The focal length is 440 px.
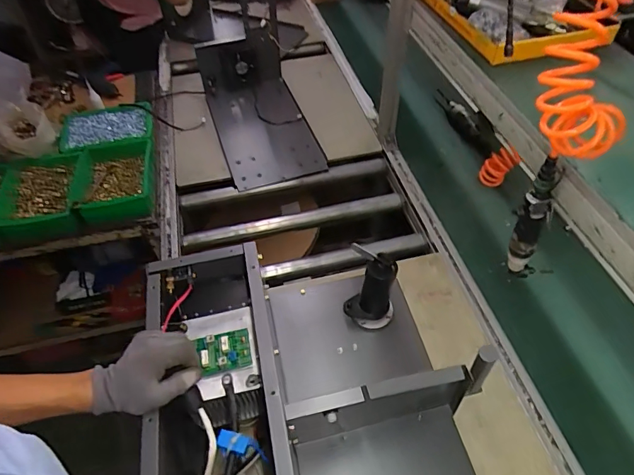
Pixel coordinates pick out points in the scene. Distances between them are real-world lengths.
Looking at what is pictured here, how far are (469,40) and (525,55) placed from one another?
11.8cm

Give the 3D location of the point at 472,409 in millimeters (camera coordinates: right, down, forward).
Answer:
(272, 301, 768)

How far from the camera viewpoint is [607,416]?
2.473 feet

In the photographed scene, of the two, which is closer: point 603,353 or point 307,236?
point 603,353

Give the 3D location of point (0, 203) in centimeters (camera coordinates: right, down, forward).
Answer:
(-76.9, -8.4, 106.6)

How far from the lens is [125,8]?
1.441 m

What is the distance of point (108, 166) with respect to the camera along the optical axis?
1.153 meters

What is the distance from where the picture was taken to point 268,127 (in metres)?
1.324

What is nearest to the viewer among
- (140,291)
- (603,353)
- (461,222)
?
(603,353)

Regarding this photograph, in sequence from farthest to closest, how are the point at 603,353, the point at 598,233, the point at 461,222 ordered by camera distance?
1. the point at 461,222
2. the point at 603,353
3. the point at 598,233

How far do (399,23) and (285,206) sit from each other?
558mm

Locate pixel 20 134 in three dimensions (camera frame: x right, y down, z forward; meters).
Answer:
(-0.778, -0.270, 1.150)

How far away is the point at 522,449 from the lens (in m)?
0.739

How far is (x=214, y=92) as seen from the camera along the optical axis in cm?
135.2

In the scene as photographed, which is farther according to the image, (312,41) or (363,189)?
(312,41)

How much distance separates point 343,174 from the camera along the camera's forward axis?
124.3 cm

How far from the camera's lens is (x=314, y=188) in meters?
1.220

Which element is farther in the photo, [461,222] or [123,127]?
[123,127]

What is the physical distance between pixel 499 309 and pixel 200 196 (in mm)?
785

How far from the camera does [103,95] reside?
138.5 centimetres

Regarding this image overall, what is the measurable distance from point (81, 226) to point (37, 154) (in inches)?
10.15

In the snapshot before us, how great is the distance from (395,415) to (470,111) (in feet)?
3.376

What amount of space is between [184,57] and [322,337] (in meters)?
1.315
